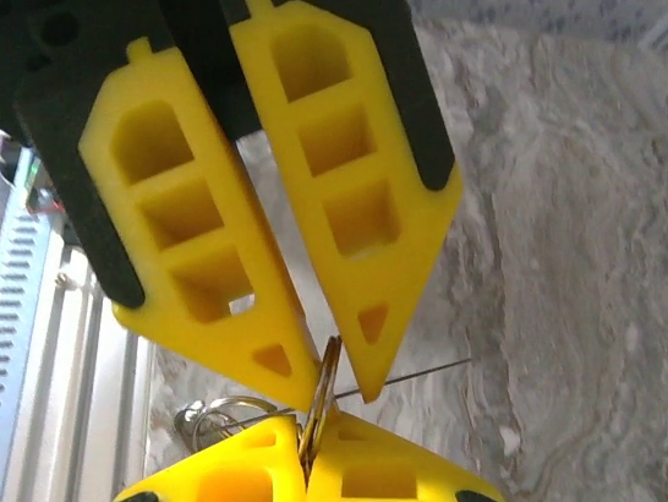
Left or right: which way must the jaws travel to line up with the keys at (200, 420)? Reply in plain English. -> Confirmed: left.
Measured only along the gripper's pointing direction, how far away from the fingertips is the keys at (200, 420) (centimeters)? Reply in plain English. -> Roughly 20.0 cm.
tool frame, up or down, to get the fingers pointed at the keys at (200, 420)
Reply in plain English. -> The gripper should go down.
